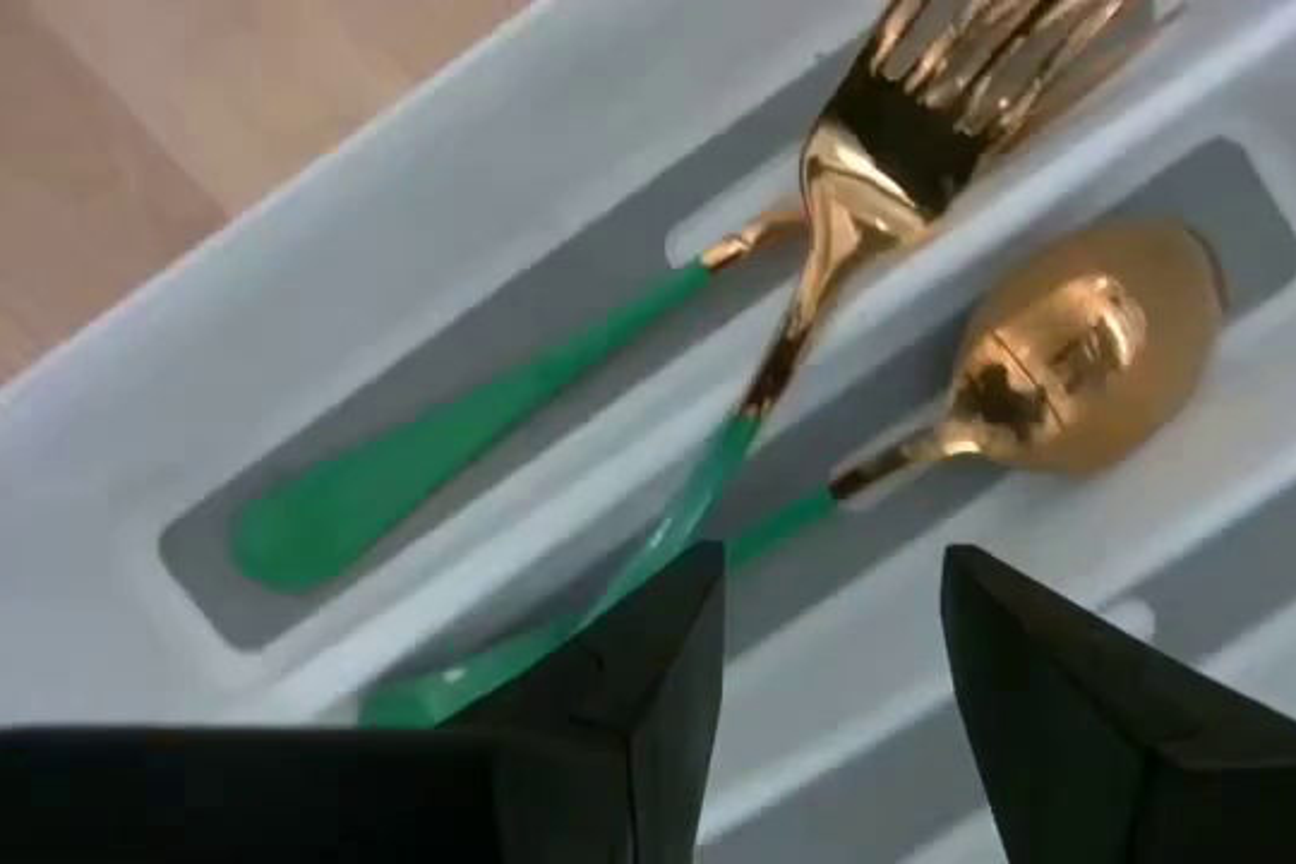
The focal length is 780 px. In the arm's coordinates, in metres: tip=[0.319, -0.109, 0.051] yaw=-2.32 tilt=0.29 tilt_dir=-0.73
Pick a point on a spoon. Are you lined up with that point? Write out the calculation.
Spoon: at (1086, 337)
Going straight down, the gripper lands at: (817, 511)
Error right in the image ≈ 0.051 m
Error up in the image ≈ 0.035 m
Image right, in the arm's axes = (cos(yaw), sin(yaw)) = (cos(-2.32), sin(-2.32)) = (-0.681, -0.732)
Image up, in the arm's axes = (-sin(yaw), cos(yaw)) = (0.732, -0.681)
Move = error right × image right + error up × image up = 0.051 × (-0.681, -0.732) + 0.035 × (0.732, -0.681) = (-0.009, -0.061) m
Goal = tip + move = (0.319, -0.109) + (-0.009, -0.061) = (0.310, -0.170) m
Distance to move = √((-0.009)² + (-0.061)²) = 0.062 m
Lined up (within 0.02 m)? 0.062 ≥ 0.02, so no
